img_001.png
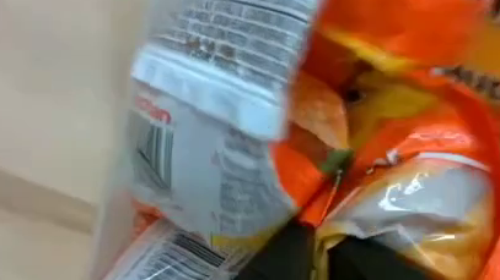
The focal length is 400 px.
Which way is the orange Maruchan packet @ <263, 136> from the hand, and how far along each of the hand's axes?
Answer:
1.5 centimetres left, 3.3 centimetres up, 1.3 centimetres back.
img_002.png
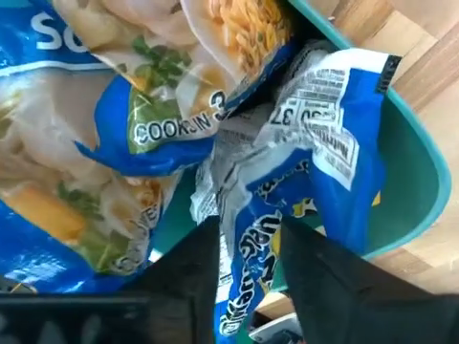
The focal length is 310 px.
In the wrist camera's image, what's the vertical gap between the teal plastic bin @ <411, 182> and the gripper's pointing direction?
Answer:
1.4 centimetres up.
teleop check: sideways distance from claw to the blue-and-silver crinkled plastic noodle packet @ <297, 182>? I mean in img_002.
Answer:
1.7 centimetres right.
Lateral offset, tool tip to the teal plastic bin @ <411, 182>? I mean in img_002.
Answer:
6.0 centimetres right.
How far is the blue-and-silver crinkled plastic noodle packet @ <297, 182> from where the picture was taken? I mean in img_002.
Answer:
About 11.1 centimetres.
